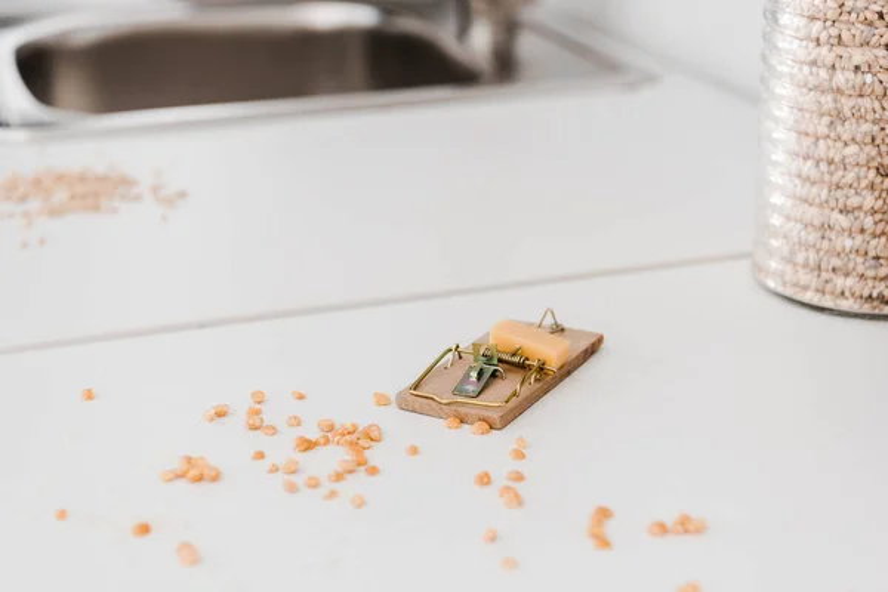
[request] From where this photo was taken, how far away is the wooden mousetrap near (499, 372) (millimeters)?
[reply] Its depth is about 776 millimeters.
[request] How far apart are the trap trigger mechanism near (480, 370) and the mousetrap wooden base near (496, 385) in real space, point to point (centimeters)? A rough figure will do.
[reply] Best guess: 1 centimeter.
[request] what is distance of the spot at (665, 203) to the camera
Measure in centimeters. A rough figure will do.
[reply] 100 centimeters from the camera.
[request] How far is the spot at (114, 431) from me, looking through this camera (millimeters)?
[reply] Looks like 751 millimeters.
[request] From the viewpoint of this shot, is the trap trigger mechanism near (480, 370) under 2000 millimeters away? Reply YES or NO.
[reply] YES.
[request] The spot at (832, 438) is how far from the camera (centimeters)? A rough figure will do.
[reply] Depth: 74 centimeters.
